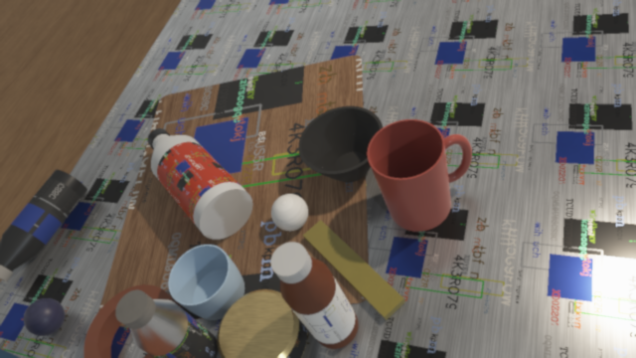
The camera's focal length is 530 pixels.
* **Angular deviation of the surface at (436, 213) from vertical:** 2 degrees
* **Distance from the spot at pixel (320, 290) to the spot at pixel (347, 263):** 125 millimeters
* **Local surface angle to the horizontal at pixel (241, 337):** 0 degrees
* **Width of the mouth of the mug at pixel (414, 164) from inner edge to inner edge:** 71 millimeters
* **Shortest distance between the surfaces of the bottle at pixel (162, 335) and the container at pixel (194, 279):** 12 millimeters
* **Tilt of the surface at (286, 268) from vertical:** 90 degrees
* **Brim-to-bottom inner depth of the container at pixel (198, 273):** 46 millimeters
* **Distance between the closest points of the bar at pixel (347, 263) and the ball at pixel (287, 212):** 9 millimeters
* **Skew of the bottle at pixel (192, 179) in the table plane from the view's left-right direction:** 51 degrees
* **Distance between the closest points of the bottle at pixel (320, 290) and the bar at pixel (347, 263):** 16 millimeters
